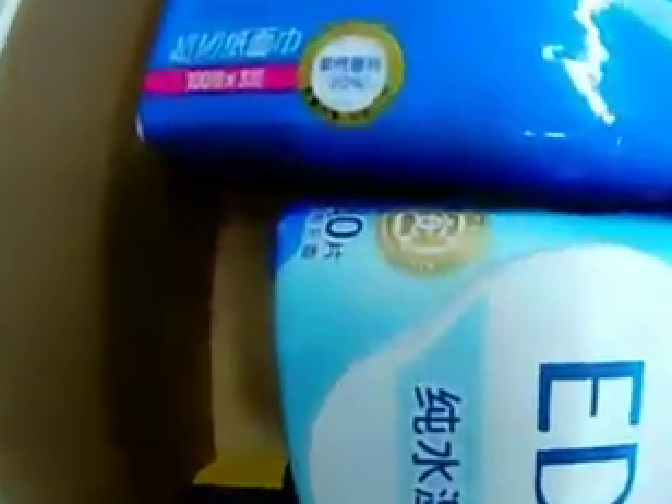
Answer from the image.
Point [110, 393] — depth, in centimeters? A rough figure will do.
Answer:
It's roughly 10 centimeters from the lens.
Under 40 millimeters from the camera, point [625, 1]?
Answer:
Nope.
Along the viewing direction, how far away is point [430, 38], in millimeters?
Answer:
It's roughly 70 millimeters from the lens.
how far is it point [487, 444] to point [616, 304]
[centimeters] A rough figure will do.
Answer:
The distance is about 3 centimeters.
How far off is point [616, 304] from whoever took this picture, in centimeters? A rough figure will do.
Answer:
About 6 centimeters.
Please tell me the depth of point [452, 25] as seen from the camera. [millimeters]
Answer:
Estimated at 69 millimeters.
